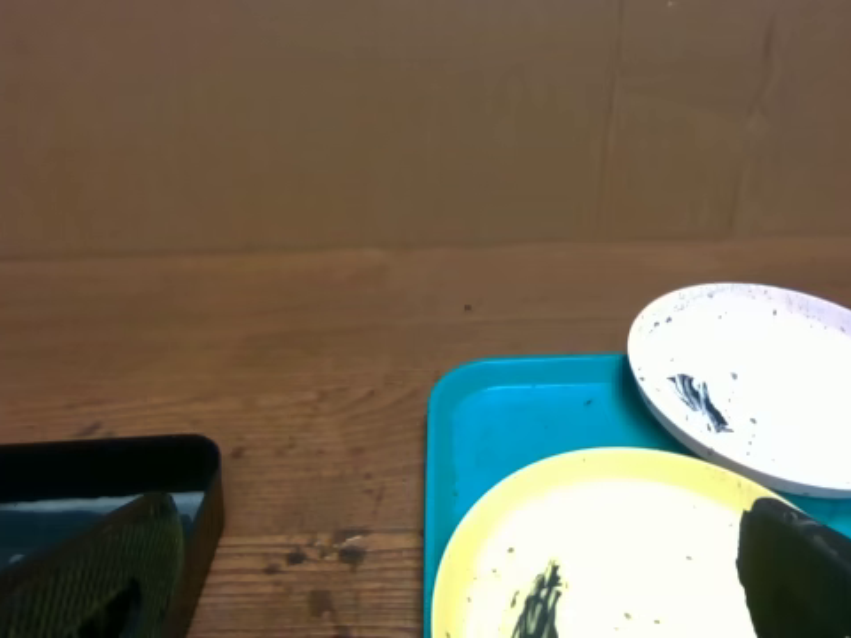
Side offset from my fingertips to the tray @ 504,417, in centimeters? A rough figure will do. Answer in JSON. Use signs: + is right.
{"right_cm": 3}
Which direction, left or right, aligns the end effector with the white plate @ 793,383? Answer in JSON.
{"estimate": "right"}
Teleop check: in the wrist view, should I jog up or down to line up with the yellow-green plate @ 617,550, and how far, in centimeters? A rough figure will do. Answer in JSON. Positive means down.
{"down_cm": 15}
What's the sideways correction so the jaws line up with the yellow-green plate @ 617,550, in centimeters? A rough figure will do. Answer in JSON. Use signs: + is right.
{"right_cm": 8}
